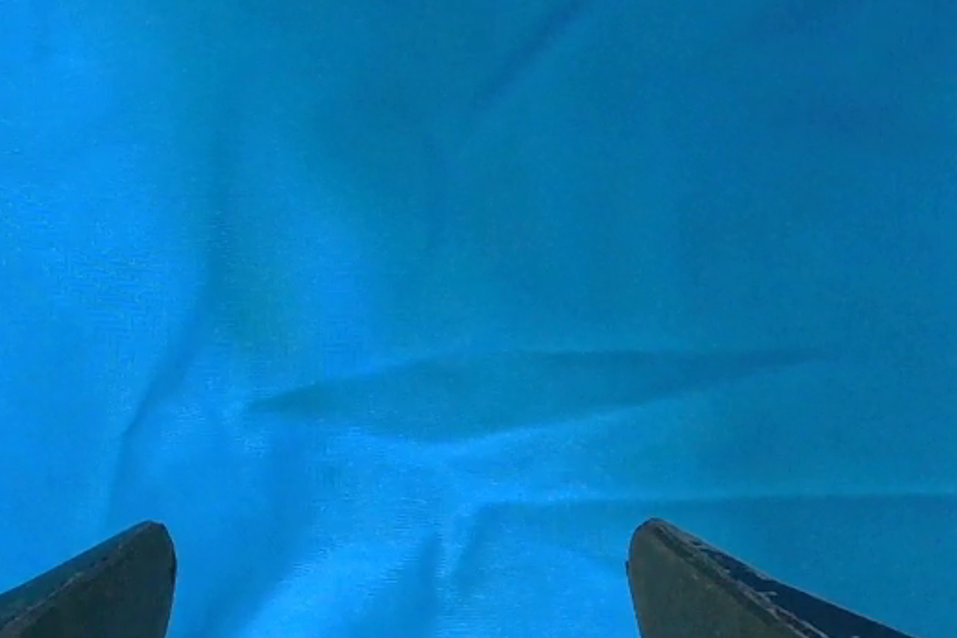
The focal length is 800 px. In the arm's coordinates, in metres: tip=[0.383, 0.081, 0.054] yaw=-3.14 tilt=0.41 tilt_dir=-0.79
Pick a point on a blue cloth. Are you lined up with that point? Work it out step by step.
Blue cloth: at (394, 282)
Where the gripper would land: (461, 410)
Offset right in the picture ≈ -0.015 m
Offset up in the picture ≈ 0.030 m
Picture right, in the arm's axes = (cos(yaw), sin(yaw)) = (cos(-3.14), sin(-3.14)) = (-1.000, -0.002)
Picture up, in the arm's axes = (-sin(yaw), cos(yaw)) = (0.002, -1.000)
Move = offset right · picture right + offset up · picture up = -0.015 · (-1.000, -0.002) + 0.030 · (0.002, -1.000) = (0.015, -0.030) m
Goal = tip + move = (0.383, 0.081) + (0.015, -0.030) = (0.398, 0.051) m
Length of the move = √(0.015² + (-0.030)²) = 0.034 m
Lined up (within 0.02 m)? 0.034 ≥ 0.02, so no
